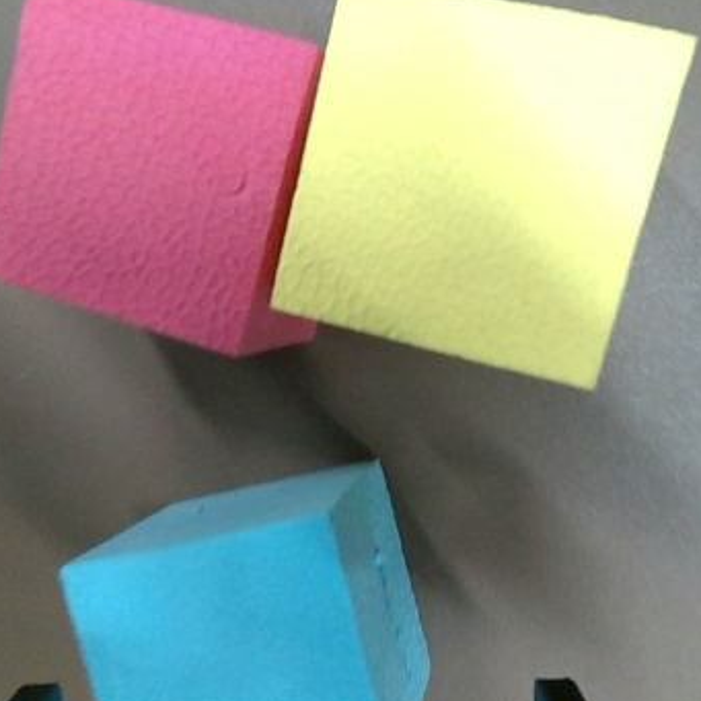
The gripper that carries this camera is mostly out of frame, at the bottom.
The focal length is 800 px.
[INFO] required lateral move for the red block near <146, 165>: Left
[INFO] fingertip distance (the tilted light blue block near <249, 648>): 0.018 m
